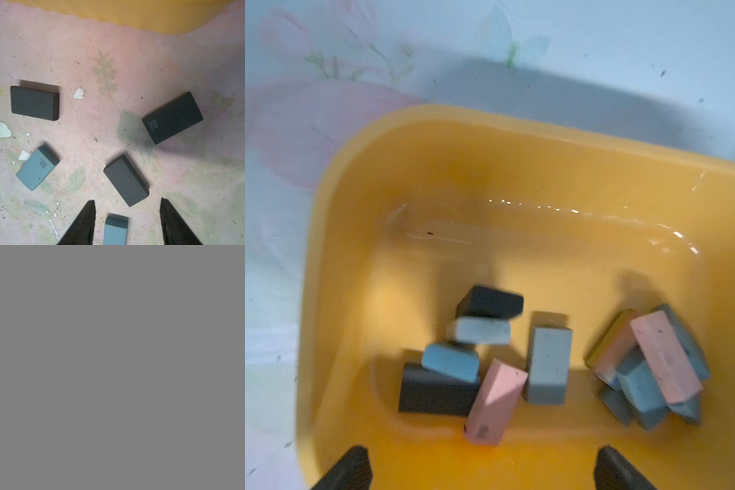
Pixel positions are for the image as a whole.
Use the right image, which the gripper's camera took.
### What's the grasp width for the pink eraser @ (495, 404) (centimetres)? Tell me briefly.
The breadth of the pink eraser @ (495, 404) is about 2.3 cm.

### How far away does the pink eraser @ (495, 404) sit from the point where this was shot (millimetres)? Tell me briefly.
Measured from the camera, the pink eraser @ (495, 404) is 164 mm away.

